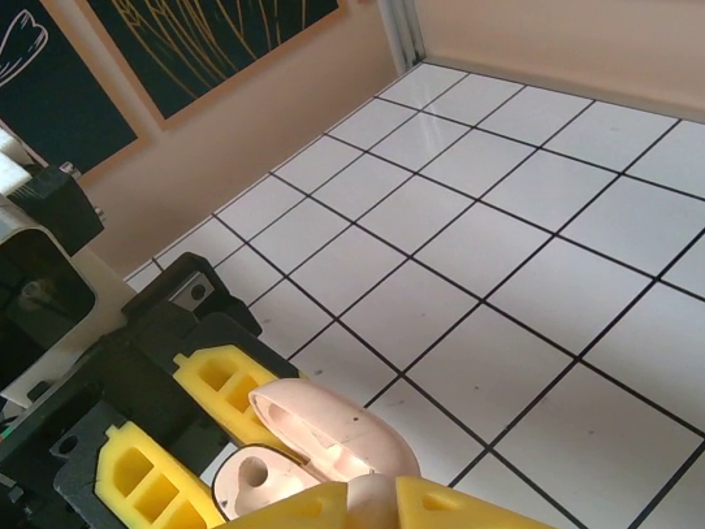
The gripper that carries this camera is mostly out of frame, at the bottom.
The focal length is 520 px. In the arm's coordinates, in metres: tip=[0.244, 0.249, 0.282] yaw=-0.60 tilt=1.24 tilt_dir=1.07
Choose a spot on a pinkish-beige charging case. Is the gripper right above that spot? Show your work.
Pinkish-beige charging case: at (341, 441)
Going straight down, the gripper lands at: (371, 506)
Error right in the image: about -0.009 m
Error up in the image: about 0.020 m
Image right, in the arm's axes = (cos(yaw), sin(yaw)) = (cos(-0.60), sin(-0.60)) = (0.825, -0.565)
Image up, in the arm's axes = (-sin(yaw), cos(yaw)) = (0.565, 0.825)
Move = error right * image right + error up * image up = -0.009 * (0.825, -0.565) + 0.020 * (0.565, 0.825) = (0.004, 0.022) m
Goal = tip + move = (0.244, 0.249) + (0.004, 0.022) = (0.248, 0.271) m
Length of the move = sqrt(0.004^2 + 0.022^2) = 0.022 m
Lined up (within 0.02 m)? 0.022 >= 0.02, so no
